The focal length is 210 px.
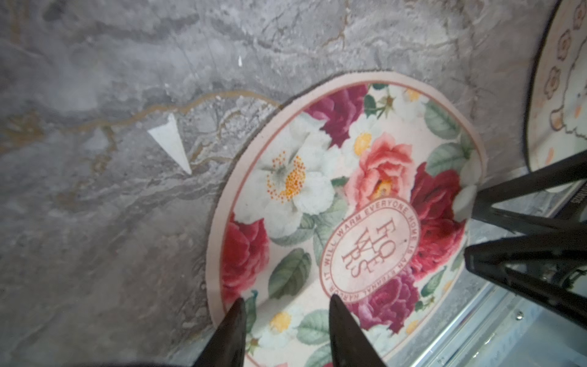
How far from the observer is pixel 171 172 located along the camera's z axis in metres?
0.076

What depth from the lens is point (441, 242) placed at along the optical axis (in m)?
0.145

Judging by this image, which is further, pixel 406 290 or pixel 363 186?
pixel 406 290

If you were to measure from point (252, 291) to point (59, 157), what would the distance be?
8.4cm

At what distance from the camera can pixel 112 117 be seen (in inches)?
2.61

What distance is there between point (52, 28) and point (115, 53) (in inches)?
0.56

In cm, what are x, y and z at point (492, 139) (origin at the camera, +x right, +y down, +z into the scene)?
(14.4, -3.2, 14.5)

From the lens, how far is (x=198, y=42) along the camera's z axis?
2.79 inches

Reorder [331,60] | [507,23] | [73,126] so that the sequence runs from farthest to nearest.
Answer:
[507,23] > [331,60] > [73,126]

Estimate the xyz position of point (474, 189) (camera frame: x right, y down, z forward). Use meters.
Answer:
(0.135, 0.002, 0.149)

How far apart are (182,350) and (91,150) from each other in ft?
0.278

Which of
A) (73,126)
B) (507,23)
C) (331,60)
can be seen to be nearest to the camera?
(73,126)

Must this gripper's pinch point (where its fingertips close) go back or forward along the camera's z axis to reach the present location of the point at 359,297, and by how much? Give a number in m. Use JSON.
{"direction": "forward", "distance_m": 0.030}

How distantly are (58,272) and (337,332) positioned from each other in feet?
0.326

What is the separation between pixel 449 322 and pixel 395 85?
0.191 m

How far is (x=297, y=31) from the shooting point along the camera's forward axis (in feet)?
0.269

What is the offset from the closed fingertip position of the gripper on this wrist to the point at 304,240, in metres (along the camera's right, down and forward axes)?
(0.007, -0.026, 0.007)

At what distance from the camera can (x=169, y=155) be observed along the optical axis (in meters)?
0.074

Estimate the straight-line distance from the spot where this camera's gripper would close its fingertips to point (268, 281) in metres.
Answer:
0.013

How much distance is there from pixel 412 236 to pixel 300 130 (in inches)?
3.93

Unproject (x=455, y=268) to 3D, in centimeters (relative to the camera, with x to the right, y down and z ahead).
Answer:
(13.0, 5.9, 16.0)

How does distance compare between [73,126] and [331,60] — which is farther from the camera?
[331,60]

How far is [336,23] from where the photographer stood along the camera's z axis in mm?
87

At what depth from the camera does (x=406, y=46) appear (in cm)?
10.2

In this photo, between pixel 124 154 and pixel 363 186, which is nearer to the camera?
pixel 124 154

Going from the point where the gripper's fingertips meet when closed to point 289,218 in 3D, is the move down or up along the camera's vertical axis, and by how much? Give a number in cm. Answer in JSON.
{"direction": "up", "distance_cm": 3.7}

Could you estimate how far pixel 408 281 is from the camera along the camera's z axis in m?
0.140
